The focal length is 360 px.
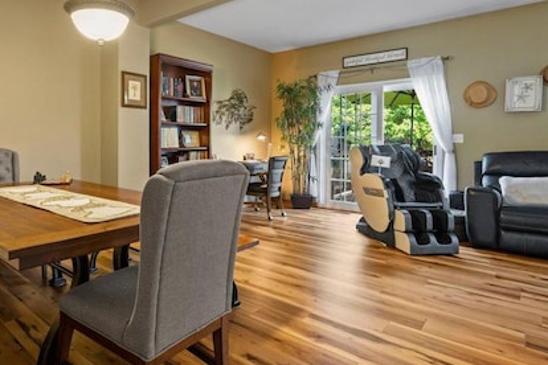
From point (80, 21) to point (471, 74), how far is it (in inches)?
180

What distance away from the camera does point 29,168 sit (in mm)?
3091

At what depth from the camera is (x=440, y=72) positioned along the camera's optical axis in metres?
4.88

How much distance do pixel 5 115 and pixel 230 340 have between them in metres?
2.76

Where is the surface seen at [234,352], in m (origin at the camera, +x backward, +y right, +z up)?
(-1.88, -0.22, -0.86)

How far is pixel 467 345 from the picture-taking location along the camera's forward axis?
2.12m

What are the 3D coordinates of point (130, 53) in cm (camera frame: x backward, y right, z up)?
(-358, -155, 139)

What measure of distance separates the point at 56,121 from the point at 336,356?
125 inches

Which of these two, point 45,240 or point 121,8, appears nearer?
point 45,240

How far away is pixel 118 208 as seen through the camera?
166 centimetres

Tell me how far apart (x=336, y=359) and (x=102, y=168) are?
3033 mm

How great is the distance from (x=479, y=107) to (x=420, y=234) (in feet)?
6.80

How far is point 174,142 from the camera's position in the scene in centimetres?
439

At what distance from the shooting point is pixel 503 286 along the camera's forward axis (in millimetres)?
2995

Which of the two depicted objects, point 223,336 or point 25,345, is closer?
point 223,336

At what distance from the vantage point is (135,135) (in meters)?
3.73

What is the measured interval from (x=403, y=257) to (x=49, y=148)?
11.6ft

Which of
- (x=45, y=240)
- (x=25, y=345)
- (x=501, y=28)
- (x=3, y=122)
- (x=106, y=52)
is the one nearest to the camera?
(x=45, y=240)

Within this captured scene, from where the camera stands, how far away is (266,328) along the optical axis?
2.14 meters

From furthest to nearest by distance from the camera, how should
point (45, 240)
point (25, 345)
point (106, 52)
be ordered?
1. point (106, 52)
2. point (25, 345)
3. point (45, 240)

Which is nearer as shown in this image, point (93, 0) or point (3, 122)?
point (93, 0)

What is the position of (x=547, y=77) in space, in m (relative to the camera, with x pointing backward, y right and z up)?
(-4.37, 2.97, 1.19)

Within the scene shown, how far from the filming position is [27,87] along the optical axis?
300 centimetres
